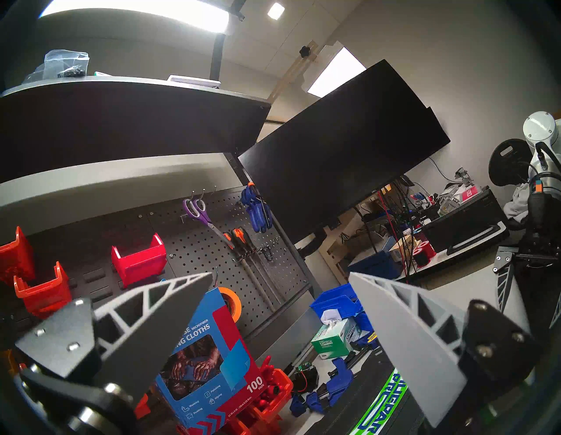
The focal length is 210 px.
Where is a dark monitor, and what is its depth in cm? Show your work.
Pixel: (361, 136)
Opposite edges: (265, 199), (418, 98)
Size in pixels = √((418 - 265)² + (199 - 98)²) = 183 px
True size ≈ 60.1 cm
Depth = focal length × true size / size in pixels = 210 × 60.1 / 183 = 69.0 cm
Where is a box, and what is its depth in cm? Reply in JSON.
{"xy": [332, 342], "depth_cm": 64.0}
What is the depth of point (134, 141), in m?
0.610
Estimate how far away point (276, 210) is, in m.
0.698
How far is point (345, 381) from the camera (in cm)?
46.9
